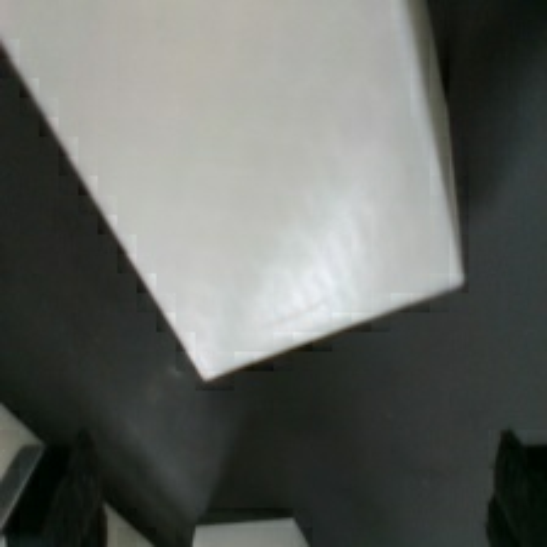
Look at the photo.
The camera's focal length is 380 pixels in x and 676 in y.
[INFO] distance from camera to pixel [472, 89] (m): 0.083
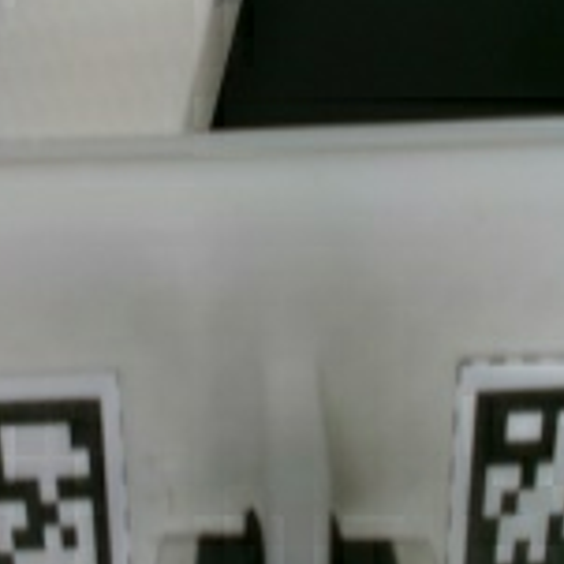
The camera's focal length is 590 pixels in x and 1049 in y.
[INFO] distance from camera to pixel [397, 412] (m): 0.082
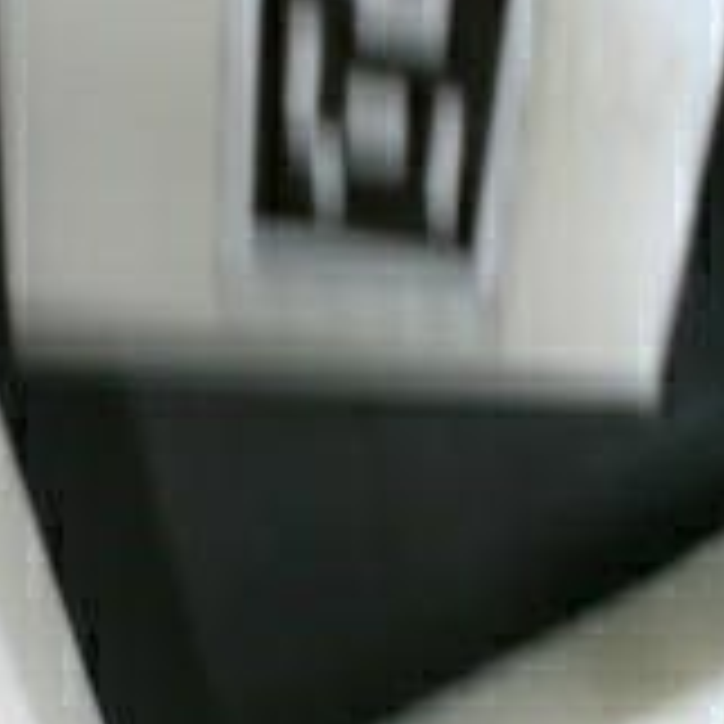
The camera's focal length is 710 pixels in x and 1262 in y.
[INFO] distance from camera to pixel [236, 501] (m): 0.205
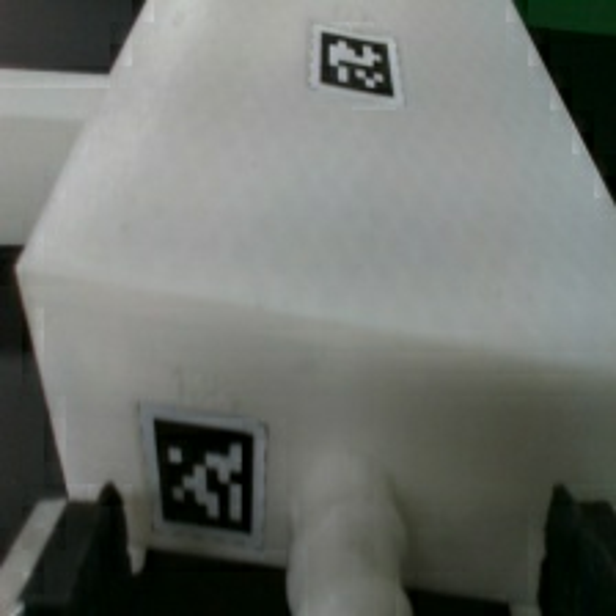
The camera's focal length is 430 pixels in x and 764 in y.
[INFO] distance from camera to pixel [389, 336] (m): 0.078
